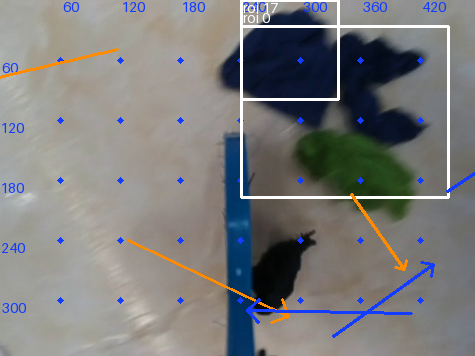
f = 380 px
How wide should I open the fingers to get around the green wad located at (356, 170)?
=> 0.036 metres
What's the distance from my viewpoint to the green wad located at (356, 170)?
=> 0.197 metres
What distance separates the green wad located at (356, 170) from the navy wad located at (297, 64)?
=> 0.065 metres
